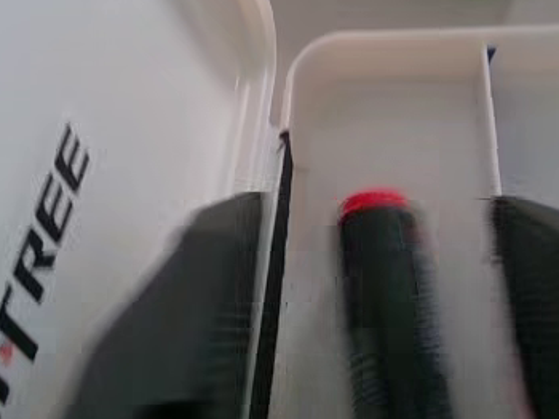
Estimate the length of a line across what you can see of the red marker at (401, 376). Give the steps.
Physical size ≈ 1.7 cm
Edges: (349, 381), (445, 373)
Size in the image = √((445 - 349)² + (381 - 373)²) = 96 px
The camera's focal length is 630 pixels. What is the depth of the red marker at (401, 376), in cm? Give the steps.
Distance = focal length · physical size / size in the image = 630 · 1.7 / 96 = 11.2 cm
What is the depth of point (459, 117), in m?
0.15
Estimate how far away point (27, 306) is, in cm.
8.0
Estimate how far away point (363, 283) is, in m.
0.12
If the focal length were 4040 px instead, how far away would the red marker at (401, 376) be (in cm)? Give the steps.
Distance = focal length · physical size / size in the image = 4040 · 1.7 / 96 = 71.5 cm
